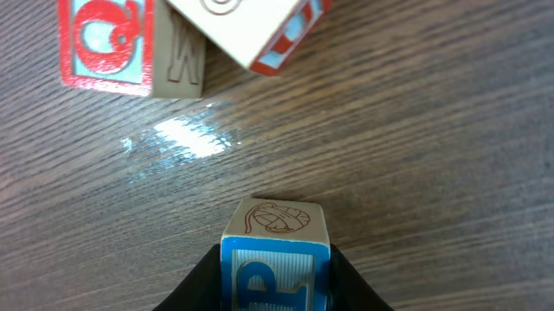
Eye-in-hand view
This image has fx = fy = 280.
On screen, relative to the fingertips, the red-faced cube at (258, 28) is higher.
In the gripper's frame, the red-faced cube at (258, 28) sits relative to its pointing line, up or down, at 7.1 cm up.
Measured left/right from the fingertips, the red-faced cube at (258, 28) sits 0.4 cm left.
